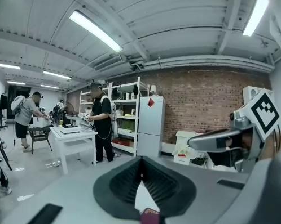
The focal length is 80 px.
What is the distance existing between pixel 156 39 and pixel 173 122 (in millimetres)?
2160

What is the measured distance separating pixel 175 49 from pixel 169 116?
6.178 feet

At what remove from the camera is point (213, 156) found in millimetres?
133

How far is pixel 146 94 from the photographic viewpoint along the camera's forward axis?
2.577m

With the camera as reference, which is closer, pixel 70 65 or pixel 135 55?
pixel 135 55

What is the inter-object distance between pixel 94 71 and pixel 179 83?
348.9 centimetres

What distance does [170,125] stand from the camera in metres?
2.256

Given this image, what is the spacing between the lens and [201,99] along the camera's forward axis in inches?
74.85

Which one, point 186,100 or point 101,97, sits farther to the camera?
point 186,100

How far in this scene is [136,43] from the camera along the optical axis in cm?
166.9

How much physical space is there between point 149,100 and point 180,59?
1282 mm

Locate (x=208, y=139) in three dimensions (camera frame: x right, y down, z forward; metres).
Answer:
(0.128, 0.052, 0.131)

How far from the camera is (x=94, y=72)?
3409 mm

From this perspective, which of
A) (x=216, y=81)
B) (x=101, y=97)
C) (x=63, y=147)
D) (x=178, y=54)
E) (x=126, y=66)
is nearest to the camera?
(x=63, y=147)

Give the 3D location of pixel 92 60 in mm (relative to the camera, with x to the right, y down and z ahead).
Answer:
(-1540, -1688, 2308)

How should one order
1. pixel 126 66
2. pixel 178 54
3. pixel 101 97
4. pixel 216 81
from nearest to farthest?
pixel 101 97 → pixel 216 81 → pixel 178 54 → pixel 126 66

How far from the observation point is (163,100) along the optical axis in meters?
1.772

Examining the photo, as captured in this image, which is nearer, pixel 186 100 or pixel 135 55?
pixel 186 100

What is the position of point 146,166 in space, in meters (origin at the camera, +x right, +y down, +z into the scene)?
(0.007, 0.067, 0.093)

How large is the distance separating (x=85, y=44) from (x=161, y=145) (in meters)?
3.433

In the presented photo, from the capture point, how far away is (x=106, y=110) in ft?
4.574

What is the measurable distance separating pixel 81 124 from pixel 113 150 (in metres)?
2.153

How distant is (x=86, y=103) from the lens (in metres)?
3.039
